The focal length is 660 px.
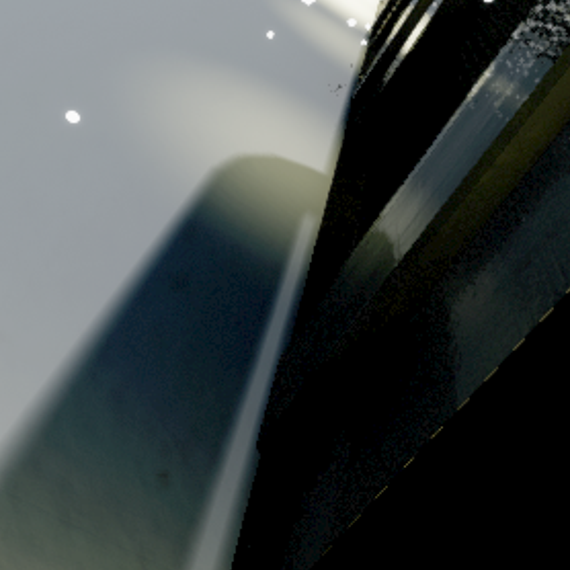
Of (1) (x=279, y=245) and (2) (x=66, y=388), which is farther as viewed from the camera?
(1) (x=279, y=245)

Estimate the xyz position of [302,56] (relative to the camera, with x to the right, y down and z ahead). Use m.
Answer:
(0.33, -4.22, 11.60)

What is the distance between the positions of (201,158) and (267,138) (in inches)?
59.4

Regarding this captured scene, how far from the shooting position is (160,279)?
488 cm

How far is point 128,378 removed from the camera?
13.4 ft

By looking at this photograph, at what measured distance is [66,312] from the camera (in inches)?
166

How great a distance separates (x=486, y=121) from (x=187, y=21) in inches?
296

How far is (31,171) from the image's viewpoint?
5.03 m

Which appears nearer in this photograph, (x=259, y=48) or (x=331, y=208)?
(x=331, y=208)

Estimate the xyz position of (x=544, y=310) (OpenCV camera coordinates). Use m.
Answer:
(0.92, 0.08, 2.25)

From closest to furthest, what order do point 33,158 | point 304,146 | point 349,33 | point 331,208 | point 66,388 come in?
point 66,388 → point 33,158 → point 331,208 → point 304,146 → point 349,33

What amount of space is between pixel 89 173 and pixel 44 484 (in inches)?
109

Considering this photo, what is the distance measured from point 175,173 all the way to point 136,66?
6.80 ft

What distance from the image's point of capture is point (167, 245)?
523 cm

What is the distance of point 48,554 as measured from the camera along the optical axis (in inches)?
124

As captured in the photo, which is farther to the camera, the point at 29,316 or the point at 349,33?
the point at 349,33

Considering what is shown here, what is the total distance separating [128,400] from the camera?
3.96 meters

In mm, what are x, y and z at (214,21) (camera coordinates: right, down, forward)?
(-1129, -4295, 10323)

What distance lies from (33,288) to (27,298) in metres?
0.10

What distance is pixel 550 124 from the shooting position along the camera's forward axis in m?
2.84

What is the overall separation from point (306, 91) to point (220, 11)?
233 centimetres

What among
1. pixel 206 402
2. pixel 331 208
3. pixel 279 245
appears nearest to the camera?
pixel 206 402

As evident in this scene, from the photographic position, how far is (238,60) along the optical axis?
31.2ft
